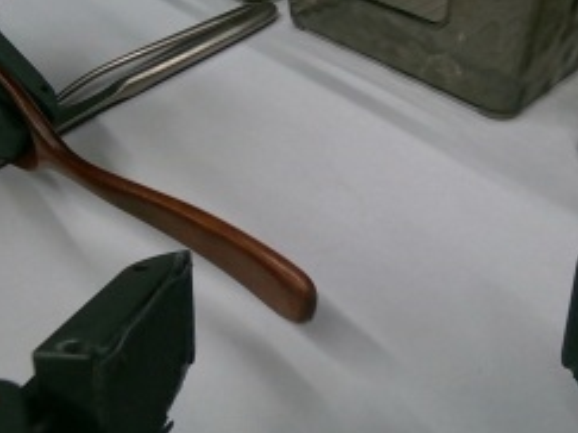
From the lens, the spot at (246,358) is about 15.5 centimetres away.
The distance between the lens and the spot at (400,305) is 15.9 centimetres.
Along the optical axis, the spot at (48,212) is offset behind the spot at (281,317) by 5.4 centimetres.
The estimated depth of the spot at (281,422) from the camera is 13.9 centimetres.
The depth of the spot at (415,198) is 19.1 centimetres.
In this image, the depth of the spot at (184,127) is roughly 24.6 centimetres.
